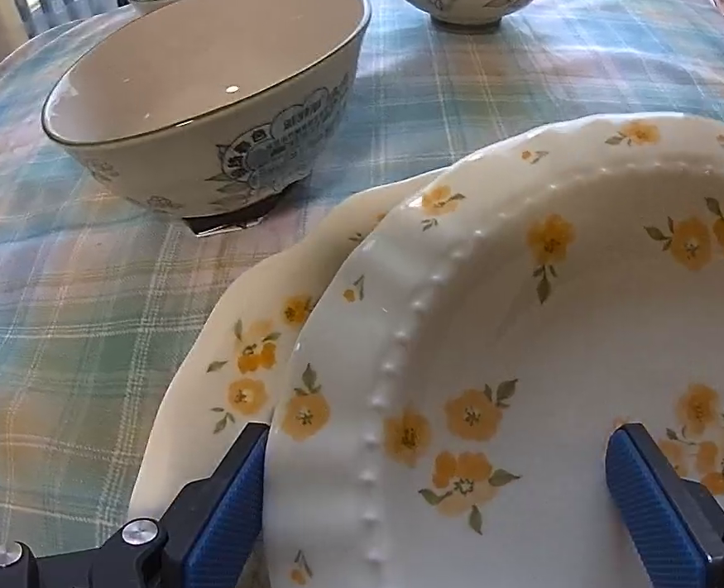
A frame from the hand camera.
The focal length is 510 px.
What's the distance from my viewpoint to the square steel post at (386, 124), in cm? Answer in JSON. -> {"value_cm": null}
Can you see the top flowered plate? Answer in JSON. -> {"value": true}
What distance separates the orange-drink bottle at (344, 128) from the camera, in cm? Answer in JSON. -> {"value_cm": null}
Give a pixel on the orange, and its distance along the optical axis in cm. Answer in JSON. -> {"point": null, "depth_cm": null}
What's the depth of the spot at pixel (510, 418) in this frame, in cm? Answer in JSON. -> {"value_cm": 11.7}
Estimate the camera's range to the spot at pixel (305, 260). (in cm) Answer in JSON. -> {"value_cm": 13.9}
